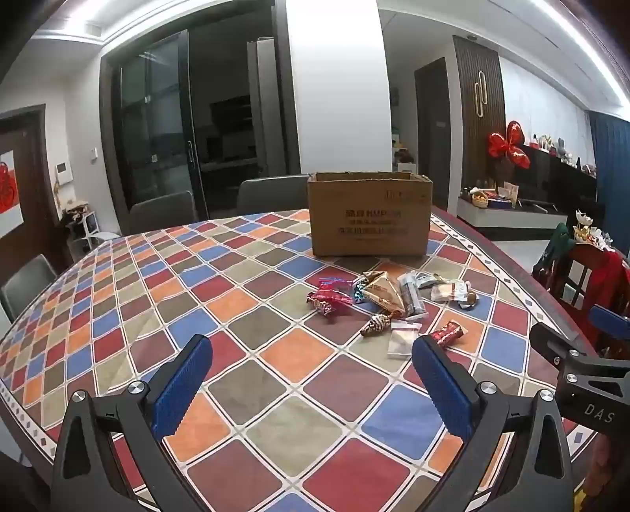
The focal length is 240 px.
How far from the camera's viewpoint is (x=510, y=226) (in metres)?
1.942

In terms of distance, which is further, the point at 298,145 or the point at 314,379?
the point at 298,145

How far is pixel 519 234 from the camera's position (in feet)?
6.519

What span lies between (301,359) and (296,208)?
0.668 metres

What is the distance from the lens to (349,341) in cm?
28.8

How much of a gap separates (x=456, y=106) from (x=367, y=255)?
260.7 cm

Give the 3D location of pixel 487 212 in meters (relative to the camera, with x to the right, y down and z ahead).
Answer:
(1.733, -0.544, 1.887)

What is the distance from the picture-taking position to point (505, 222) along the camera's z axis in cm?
191.9

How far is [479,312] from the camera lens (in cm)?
29.5

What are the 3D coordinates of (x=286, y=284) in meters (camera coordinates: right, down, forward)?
(-0.043, 0.029, 0.408)

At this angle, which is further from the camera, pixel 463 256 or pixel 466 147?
pixel 466 147

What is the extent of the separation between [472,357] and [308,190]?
36.7 cm

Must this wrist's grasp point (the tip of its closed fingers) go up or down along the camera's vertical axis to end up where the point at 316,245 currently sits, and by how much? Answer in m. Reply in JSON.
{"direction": "up", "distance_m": 0.079}

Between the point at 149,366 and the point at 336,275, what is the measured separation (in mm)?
334

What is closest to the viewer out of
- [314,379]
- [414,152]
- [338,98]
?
[314,379]

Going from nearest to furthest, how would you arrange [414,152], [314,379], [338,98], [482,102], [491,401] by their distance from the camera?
[491,401]
[314,379]
[338,98]
[482,102]
[414,152]

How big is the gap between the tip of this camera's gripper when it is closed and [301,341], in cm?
17.3

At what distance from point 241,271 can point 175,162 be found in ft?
4.988

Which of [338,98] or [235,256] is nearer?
[235,256]

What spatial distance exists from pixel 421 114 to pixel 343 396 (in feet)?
12.230

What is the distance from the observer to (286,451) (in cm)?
17.1

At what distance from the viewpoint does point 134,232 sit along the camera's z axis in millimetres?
864

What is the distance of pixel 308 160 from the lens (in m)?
1.400

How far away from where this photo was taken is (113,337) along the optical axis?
297mm

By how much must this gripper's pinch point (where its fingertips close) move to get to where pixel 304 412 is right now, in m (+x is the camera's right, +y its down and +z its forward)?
(-0.007, 0.107, 0.077)

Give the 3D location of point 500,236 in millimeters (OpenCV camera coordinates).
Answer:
(2031, -341, 2019)

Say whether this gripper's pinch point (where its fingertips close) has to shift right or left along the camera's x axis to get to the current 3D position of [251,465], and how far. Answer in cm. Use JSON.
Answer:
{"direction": "left", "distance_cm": 5.4}
